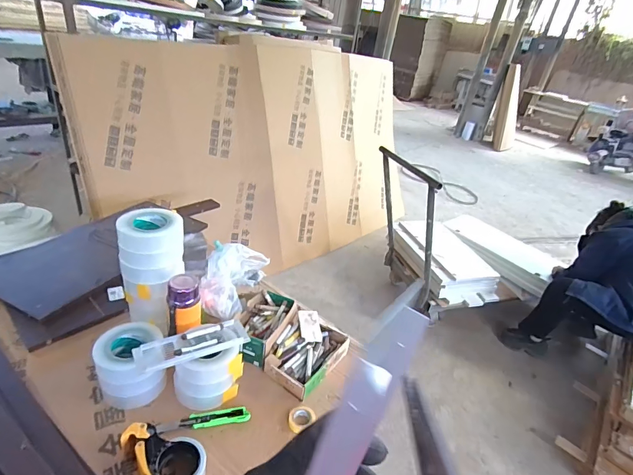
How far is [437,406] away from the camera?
1746 mm

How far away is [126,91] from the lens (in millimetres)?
1820

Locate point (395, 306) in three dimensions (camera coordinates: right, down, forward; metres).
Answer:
(0.471, 0.411, 2.242)

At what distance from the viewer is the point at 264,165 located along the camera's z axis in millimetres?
2262

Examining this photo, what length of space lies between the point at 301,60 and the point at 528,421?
2.309m

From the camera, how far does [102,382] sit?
81.4 centimetres

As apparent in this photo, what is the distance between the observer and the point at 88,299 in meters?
1.091

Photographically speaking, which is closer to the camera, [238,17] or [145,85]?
[145,85]

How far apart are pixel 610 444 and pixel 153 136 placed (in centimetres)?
240.7

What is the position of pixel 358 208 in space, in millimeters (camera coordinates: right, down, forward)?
(331, -224, 2940)

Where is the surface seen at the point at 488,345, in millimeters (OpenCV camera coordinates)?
(914, 570, 1985)

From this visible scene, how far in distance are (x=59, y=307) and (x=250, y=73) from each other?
5.385 ft

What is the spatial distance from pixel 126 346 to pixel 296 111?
186.9 cm

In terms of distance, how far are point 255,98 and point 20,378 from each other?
178.2cm

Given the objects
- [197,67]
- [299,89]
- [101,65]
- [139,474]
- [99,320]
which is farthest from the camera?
[299,89]

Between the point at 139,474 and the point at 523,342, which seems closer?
the point at 139,474

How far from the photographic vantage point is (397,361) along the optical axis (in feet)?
6.170

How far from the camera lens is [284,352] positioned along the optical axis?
38.68 inches

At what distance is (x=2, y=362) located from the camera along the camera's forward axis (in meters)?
0.862

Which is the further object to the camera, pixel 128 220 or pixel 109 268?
pixel 109 268

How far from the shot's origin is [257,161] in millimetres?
2239

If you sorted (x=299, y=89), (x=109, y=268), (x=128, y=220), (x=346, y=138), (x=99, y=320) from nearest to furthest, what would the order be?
(x=128, y=220) → (x=99, y=320) → (x=109, y=268) → (x=299, y=89) → (x=346, y=138)

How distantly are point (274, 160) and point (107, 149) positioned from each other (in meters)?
0.889
